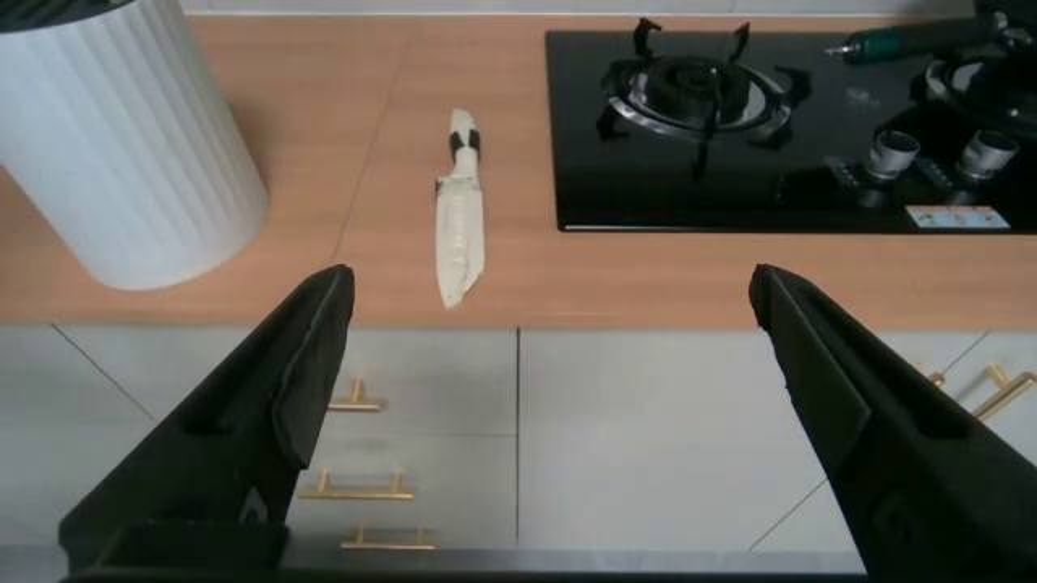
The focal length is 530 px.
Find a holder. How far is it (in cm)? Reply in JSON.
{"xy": [122, 146], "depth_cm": 35.8}
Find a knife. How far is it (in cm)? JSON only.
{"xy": [460, 211], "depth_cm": 48.2}
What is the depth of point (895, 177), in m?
0.540
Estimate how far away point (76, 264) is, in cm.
45.1
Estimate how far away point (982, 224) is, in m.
0.496
